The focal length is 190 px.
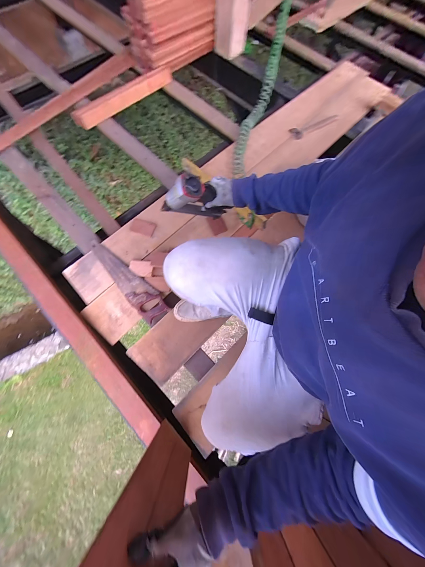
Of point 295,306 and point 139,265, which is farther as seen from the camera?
point 139,265

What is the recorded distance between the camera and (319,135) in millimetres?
1196

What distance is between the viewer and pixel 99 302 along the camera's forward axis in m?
0.79

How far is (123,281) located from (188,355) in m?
0.40

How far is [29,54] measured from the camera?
131.2cm

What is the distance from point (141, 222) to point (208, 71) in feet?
5.24

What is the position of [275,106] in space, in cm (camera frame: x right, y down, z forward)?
(41.9, -118.8, 130.1)

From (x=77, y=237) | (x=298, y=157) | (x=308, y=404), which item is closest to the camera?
(x=308, y=404)

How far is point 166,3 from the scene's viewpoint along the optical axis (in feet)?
3.77

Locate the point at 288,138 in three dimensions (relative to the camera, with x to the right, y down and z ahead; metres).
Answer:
(0.453, -0.857, 1.150)

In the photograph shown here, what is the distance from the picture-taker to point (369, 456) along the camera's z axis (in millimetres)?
216

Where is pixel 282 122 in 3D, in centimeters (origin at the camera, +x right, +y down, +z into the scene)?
(42.6, -97.5, 117.7)

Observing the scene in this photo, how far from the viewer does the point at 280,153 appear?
1.14m

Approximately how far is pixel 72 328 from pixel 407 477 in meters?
0.93

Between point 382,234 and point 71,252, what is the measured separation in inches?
45.60

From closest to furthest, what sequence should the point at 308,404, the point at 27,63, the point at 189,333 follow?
1. the point at 308,404
2. the point at 189,333
3. the point at 27,63

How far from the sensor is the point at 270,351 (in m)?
0.44

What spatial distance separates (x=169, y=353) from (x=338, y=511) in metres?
0.57

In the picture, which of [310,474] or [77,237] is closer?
[310,474]

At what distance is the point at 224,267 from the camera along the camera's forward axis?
0.36m

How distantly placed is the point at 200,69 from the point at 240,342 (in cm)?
212.1

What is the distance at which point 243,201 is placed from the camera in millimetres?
514
